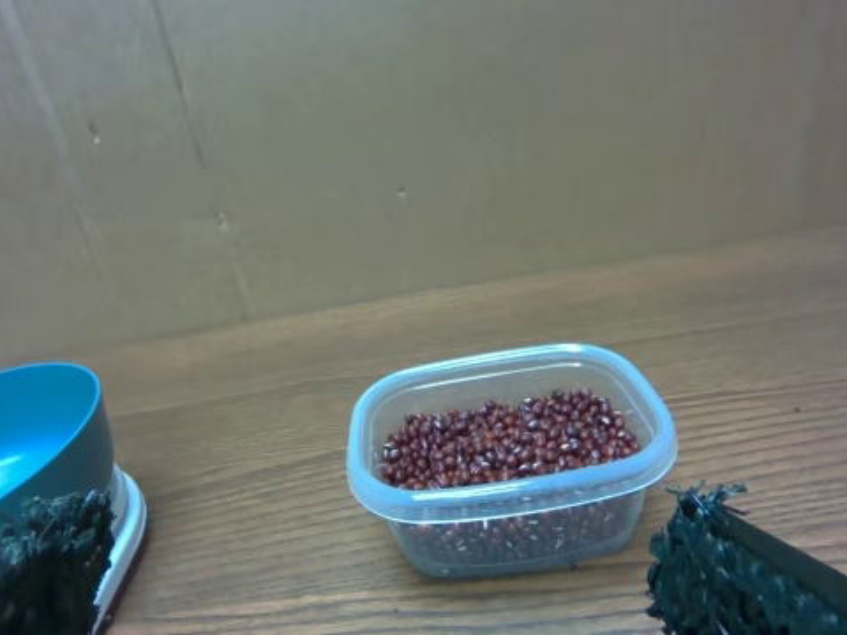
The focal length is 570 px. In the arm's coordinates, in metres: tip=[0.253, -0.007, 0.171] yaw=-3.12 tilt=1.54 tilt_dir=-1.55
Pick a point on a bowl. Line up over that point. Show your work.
Bowl: pixel (535, 522)
Spot straight below the gripper: below the picture
Offset right in the picture ≈ 0.043 m
Offset up in the picture ≈ 0.123 m
Picture right, in the arm's axes = (cos(yaw), sin(yaw)) = (cos(-3.12), sin(-3.12)) = (-1.000, -0.022)
Picture up, in the arm's axes = (-sin(yaw), cos(yaw)) = (0.022, -1.000)
Move = offset right × picture right + offset up × picture up = 0.043 × (-1.000, -0.022) + 0.123 × (0.022, -1.000) = (-0.040, -0.124) m
New position = tip + move = (0.253, -0.007) + (-0.040, -0.124) = (0.213, -0.131) m
Distance to move = √((-0.040)² + (-0.124)²) = 0.130 m
Already lined up (within 0.02 m)? 0.130 ≥ 0.02, so no
